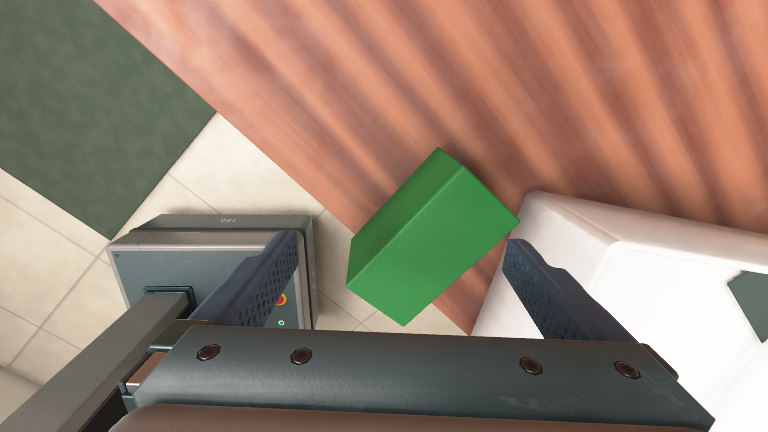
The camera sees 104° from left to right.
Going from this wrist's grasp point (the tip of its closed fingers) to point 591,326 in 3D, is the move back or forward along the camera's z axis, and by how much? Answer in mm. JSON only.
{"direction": "back", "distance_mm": 66}

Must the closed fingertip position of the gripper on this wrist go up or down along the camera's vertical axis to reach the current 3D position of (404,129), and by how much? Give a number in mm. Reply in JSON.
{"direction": "up", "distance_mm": 93}

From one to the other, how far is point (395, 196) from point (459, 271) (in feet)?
0.284

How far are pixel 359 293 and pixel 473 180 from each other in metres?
0.114

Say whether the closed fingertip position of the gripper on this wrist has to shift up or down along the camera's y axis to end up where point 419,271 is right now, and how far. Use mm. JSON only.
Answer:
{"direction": "down", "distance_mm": 21}

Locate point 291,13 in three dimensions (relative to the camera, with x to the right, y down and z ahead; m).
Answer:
(-0.068, -0.150, 0.223)

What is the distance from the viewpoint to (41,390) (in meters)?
0.562

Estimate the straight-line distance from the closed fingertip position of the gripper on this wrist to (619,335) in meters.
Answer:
0.096

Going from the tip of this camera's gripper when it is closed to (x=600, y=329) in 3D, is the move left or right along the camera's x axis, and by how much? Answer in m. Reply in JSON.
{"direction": "right", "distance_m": 0.059}

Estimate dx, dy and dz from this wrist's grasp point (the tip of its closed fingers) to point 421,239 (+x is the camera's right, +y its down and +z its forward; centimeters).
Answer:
(1.7, -0.3, 4.6)

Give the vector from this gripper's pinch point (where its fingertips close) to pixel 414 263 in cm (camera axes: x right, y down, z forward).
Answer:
(1.3, 1.5, 5.3)

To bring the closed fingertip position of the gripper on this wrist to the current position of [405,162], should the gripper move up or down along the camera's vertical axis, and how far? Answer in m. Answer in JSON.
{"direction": "up", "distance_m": 0.067}

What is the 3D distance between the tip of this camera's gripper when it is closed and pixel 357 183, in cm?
12.5

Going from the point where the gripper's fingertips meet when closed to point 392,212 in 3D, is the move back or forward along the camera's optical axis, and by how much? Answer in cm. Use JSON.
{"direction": "forward", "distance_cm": 8.1}

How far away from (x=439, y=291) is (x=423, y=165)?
0.347ft

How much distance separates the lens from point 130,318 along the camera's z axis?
0.744 m

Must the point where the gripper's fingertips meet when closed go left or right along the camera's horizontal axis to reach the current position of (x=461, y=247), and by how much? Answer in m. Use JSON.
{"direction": "right", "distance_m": 0.046}

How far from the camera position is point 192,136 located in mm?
946

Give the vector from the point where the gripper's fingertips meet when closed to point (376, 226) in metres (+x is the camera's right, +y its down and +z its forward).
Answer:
(-0.015, -0.010, 0.091)

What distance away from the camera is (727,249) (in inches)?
8.42
